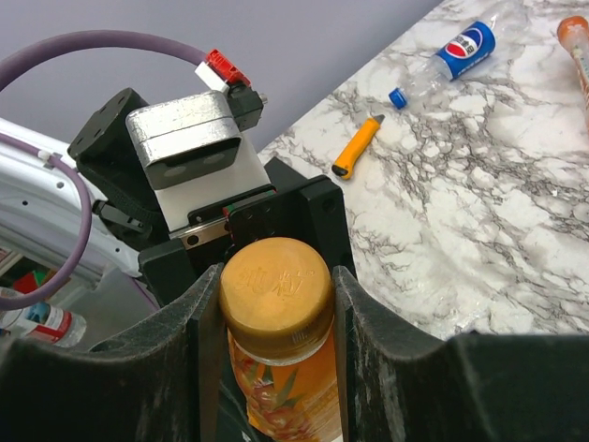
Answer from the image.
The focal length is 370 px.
(1) In this image, which is closer: pixel (x=225, y=319) or pixel (x=470, y=354)?
Solution: Pixel (x=470, y=354)
(2) What is the depth value of pixel (x=101, y=138)?
Solution: 20.4 cm
(3) distance from pixel (x=253, y=59) to pixel (x=127, y=19)?
Solution: 21.8 cm
(4) Which of pixel (x=310, y=135) and pixel (x=163, y=35) is at the front, depth-wise?
Solution: Pixel (x=163, y=35)
(5) Give the depth of pixel (x=253, y=59) relative to the camera.
Solution: 69.2 cm
